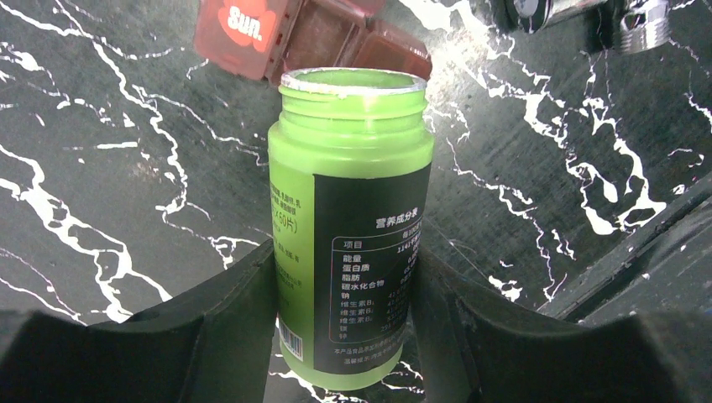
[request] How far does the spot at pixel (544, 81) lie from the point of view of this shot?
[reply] Roughly 17.4cm.
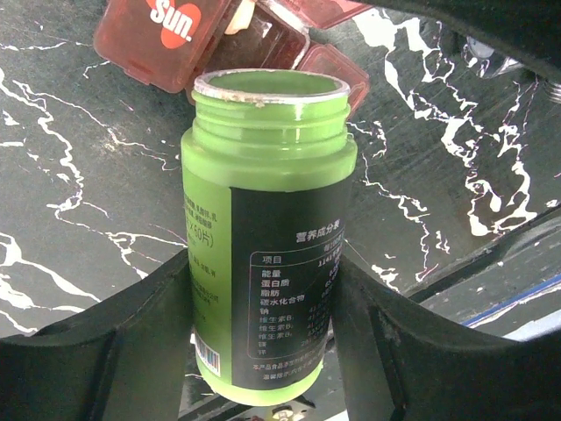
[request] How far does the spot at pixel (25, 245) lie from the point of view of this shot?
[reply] Roughly 17.6cm.
